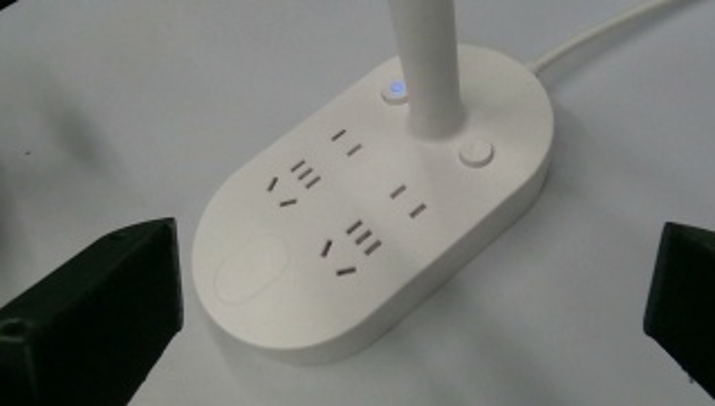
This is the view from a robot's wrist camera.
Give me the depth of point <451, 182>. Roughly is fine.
203 millimetres
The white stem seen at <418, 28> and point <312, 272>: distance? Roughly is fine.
101 millimetres
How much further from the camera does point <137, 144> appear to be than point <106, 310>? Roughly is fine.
230 millimetres
